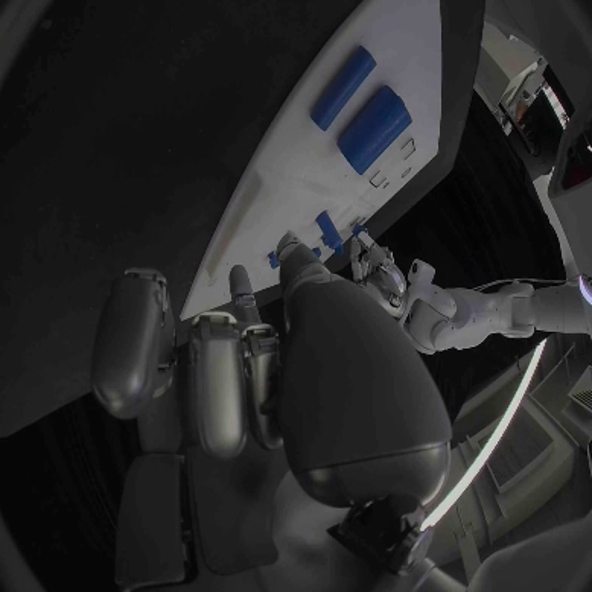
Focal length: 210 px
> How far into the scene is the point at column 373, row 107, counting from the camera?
Looks like 14.0cm.
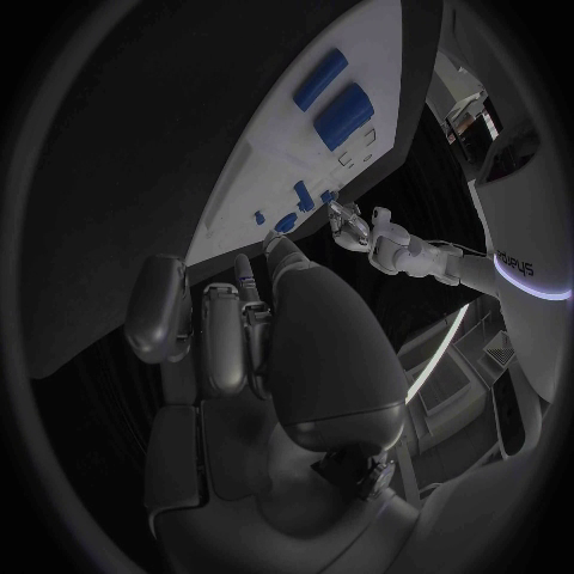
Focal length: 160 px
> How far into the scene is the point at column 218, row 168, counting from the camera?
Looks like 15.2cm.
